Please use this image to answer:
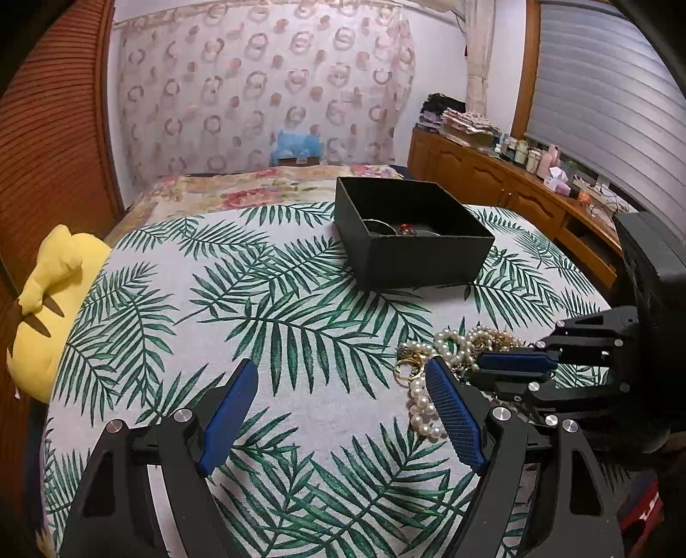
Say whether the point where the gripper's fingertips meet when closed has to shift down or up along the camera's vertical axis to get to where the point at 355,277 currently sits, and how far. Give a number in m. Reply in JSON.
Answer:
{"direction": "up", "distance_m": 0.048}

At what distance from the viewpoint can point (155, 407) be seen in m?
0.131

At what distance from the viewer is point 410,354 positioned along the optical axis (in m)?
0.180

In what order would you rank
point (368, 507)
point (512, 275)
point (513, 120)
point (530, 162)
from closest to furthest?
1. point (368, 507)
2. point (512, 275)
3. point (530, 162)
4. point (513, 120)

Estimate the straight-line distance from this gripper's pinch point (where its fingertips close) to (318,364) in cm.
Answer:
4.8

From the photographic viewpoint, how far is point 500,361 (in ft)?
0.515

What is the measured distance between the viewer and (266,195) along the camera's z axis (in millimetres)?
1048

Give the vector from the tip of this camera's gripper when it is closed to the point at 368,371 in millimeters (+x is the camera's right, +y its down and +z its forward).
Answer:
(18, 19, 43)

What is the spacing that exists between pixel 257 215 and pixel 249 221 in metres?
0.017

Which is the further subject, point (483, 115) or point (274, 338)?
point (483, 115)

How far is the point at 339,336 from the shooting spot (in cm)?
19.3

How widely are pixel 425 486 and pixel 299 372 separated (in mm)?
109

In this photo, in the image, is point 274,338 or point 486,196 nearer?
point 274,338

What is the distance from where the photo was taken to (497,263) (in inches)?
11.31

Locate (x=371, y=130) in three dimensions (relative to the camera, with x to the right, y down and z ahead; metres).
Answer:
(0.230, -1.296, 1.830)

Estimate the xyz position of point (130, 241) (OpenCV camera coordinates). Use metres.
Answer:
(-0.276, -0.065, 0.257)

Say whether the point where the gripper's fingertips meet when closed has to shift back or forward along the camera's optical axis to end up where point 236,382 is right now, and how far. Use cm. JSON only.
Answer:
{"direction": "back", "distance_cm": 3.6}

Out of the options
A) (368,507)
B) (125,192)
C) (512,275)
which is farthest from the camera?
(125,192)

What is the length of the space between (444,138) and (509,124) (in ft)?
1.834

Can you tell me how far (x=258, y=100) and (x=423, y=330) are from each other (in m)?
2.026

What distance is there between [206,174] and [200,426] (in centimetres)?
145.9

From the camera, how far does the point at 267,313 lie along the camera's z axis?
202mm

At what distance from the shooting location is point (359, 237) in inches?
8.38

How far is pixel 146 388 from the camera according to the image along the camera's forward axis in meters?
0.138

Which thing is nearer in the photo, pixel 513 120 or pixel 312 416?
pixel 312 416

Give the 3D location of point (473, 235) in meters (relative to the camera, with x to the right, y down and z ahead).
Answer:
(0.135, -0.058, 0.243)

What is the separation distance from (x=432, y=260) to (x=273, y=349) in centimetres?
14.7
